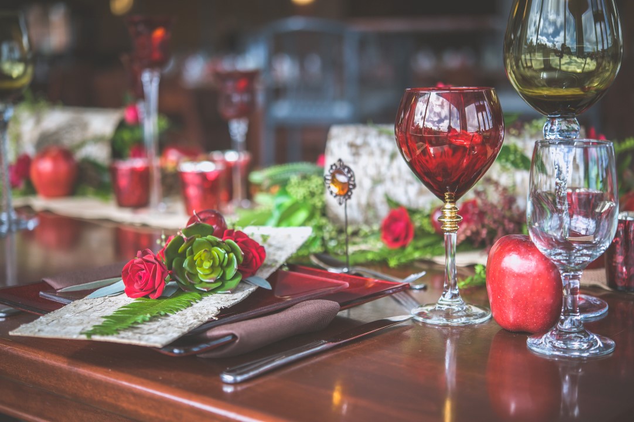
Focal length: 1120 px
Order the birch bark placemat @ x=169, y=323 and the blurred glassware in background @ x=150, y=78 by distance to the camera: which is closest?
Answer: the birch bark placemat
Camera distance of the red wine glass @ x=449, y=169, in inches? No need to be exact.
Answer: 39 inches
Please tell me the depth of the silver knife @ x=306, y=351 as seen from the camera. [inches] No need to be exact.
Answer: 36 inches
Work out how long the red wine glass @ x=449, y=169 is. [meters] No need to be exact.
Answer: 0.21 meters
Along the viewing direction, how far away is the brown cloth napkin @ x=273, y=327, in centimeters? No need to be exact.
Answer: 92 centimeters
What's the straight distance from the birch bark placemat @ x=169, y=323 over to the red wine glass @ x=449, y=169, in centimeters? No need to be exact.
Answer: 28 centimeters
